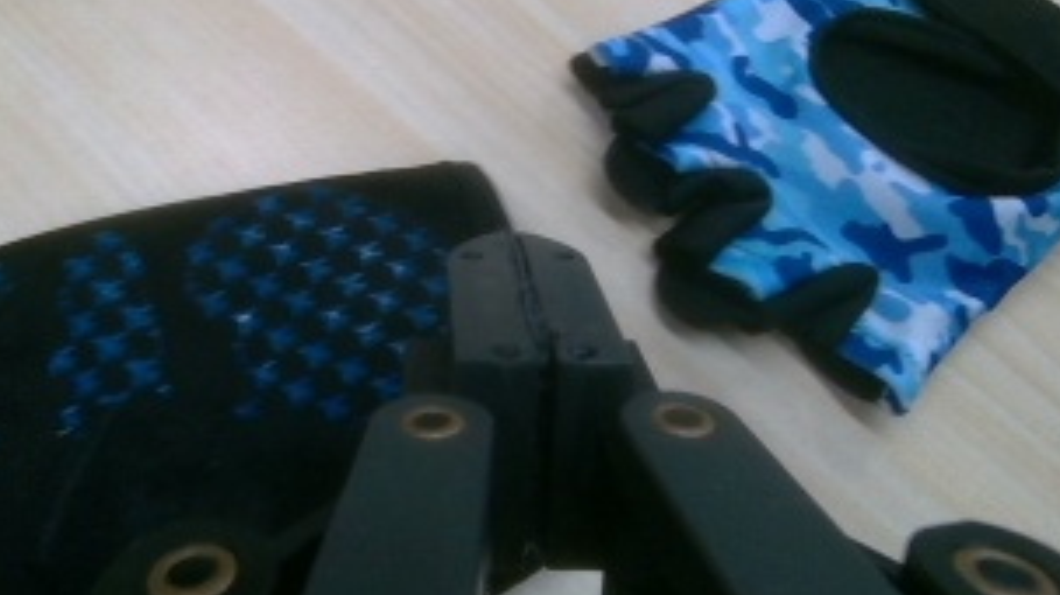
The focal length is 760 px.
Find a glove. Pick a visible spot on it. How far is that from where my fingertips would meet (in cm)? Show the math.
Where the fingertips would meet: pixel (499, 289), depth ≈ 11.2 cm
Glove: pixel (879, 124), depth ≈ 15.6 cm
Forward = object depth − fingertip depth = 15.6 − 11.2 = 4.4 cm
Right of the fingertips ≈ 8.2 cm
Down from the fingertips ≈ -3.1 cm
Distance = √(forward² + right² + down²) = √(4.4² + 8.2² + (-3.1)²) = 9.8 cm
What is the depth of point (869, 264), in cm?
14.3
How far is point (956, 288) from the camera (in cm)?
14.3
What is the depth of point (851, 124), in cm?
15.5
